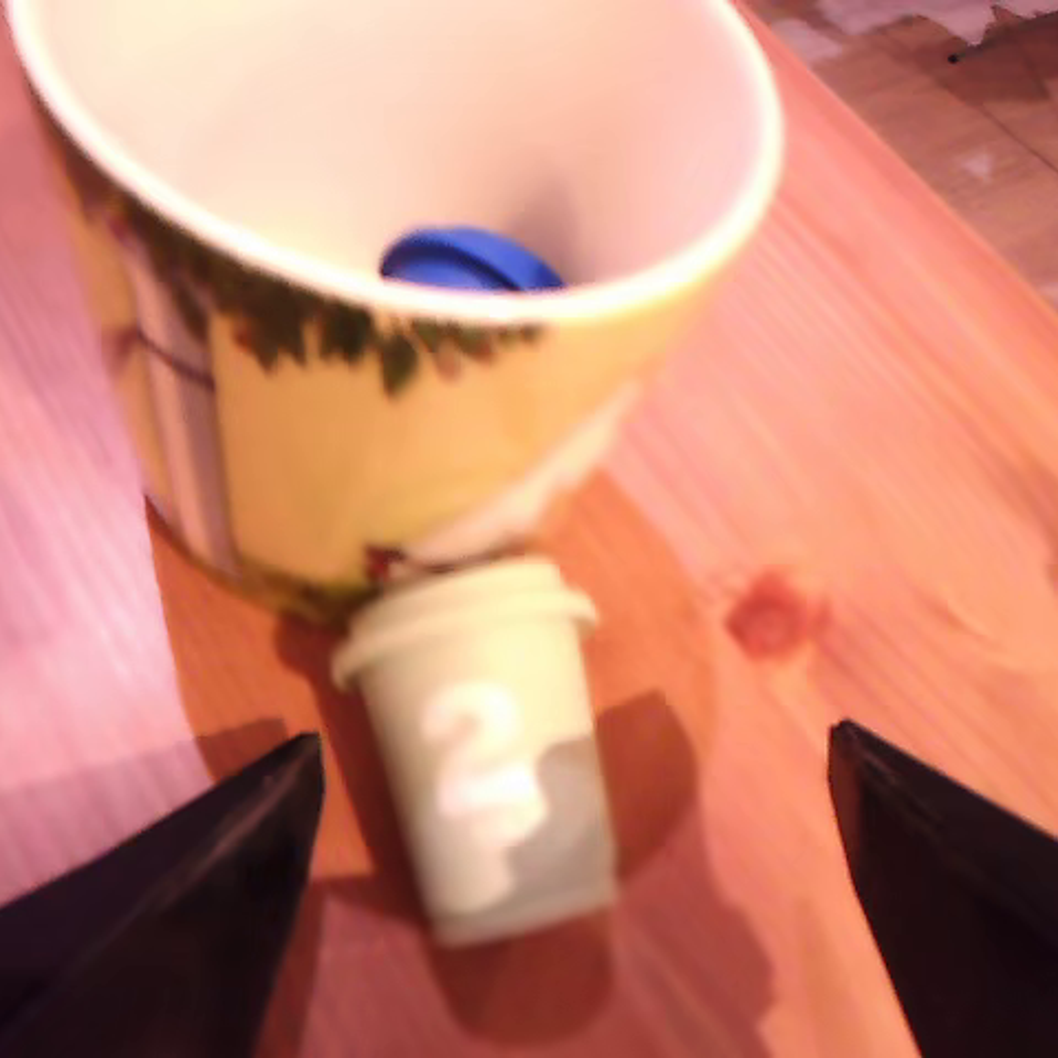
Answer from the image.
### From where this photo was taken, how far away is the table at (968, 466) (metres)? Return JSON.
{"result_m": 0.203}

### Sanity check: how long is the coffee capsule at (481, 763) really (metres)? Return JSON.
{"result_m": 0.044}

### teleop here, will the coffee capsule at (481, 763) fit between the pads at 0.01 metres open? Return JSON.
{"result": false}

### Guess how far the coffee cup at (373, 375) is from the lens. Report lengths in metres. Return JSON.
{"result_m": 0.094}

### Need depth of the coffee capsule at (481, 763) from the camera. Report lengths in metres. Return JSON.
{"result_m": 0.118}

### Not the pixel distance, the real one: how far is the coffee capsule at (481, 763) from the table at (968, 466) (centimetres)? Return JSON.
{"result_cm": 13.4}

